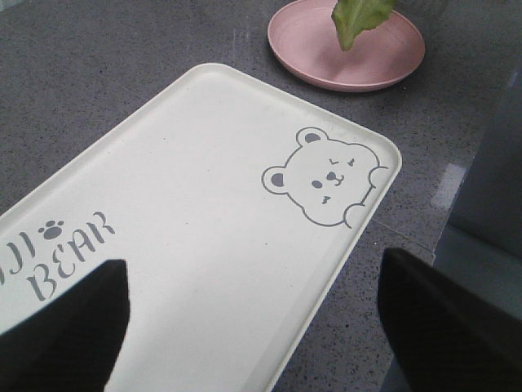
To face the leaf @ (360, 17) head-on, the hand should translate 11.8 cm to the right and 7.2 cm up.
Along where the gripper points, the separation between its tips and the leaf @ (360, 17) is 35.1 cm.
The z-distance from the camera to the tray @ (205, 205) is 37.8 cm.
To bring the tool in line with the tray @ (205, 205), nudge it left.
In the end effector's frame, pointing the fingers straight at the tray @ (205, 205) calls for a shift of 4.0 cm to the left and 9.0 cm down.
